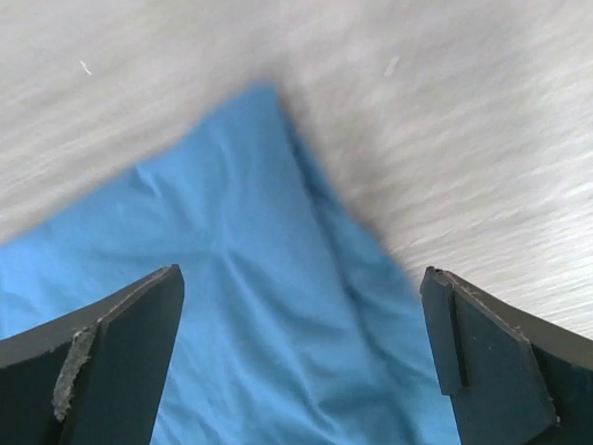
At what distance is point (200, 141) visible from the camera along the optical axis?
0.810 ft

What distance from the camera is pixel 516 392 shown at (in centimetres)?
8.6

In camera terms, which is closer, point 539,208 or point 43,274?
point 539,208

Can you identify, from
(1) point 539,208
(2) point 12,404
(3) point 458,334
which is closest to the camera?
(2) point 12,404

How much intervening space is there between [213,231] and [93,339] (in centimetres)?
15.6

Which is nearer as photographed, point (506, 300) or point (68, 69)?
point (506, 300)

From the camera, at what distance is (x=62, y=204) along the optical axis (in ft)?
0.936

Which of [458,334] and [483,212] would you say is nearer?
[458,334]

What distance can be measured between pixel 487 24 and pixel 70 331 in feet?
0.691

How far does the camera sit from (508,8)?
0.203 meters

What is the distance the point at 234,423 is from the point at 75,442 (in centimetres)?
16.4

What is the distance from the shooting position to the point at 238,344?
23.5 centimetres

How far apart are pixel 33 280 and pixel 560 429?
0.296 meters

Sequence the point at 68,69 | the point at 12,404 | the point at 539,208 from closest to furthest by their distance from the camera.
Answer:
the point at 12,404 → the point at 539,208 → the point at 68,69

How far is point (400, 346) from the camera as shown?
23.0 centimetres

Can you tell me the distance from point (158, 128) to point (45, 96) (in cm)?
7.9

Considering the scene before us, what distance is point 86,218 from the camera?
0.263m

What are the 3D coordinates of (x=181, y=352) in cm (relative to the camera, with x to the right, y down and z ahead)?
(-6.3, 7.1, 24.9)

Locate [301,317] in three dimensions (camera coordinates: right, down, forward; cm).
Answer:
(0.2, 4.9, 23.3)

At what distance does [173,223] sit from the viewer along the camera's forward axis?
10.02 inches

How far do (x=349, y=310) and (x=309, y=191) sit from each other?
64 mm

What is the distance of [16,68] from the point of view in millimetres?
280

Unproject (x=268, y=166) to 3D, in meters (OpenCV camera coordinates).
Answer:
(-0.014, -0.028, 0.231)
